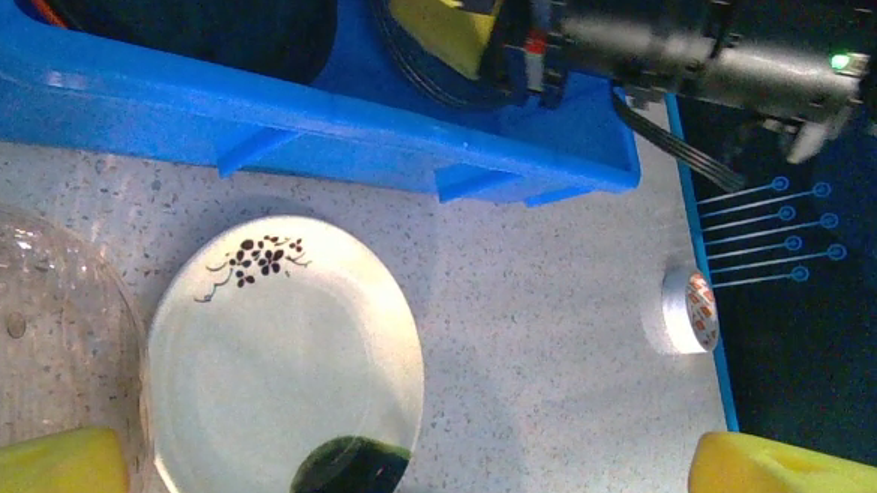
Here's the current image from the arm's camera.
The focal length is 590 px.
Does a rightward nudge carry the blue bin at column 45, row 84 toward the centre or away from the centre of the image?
Toward the centre
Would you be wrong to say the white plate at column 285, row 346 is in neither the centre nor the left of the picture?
Yes
